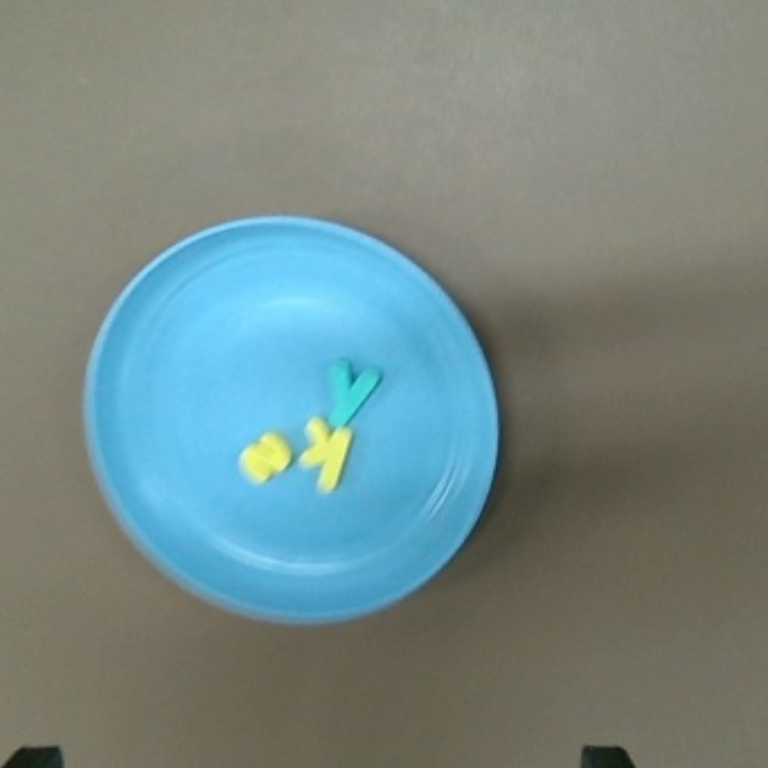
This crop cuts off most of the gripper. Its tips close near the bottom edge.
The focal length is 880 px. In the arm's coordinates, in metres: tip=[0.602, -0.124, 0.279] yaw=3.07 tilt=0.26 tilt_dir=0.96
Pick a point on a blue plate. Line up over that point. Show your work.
Blue plate: pixel (221, 345)
Spot straight below the gripper: (434, 395)
Gap right in the image ≈ -0.104 m
Gap up in the image ≈ 0.022 m
Image right, in the arm's axes = (cos(yaw), sin(yaw)) = (cos(3.07), sin(3.07)) = (-0.997, 0.072)
Image up, in the arm's axes = (-sin(yaw), cos(yaw)) = (-0.072, -0.997)
Move = gap right × image right + gap up × image up = -0.104 × (-0.997, 0.072) + 0.022 × (-0.072, -0.997) = (0.102, -0.029) m
New position = tip + move = (0.602, -0.124) + (0.102, -0.029) = (0.704, -0.153) m
Distance to move = √(0.102² + (-0.029)²) = 0.106 m
Lined up to begin with (within 0.02 m)? 0.106 ≥ 0.02, so no
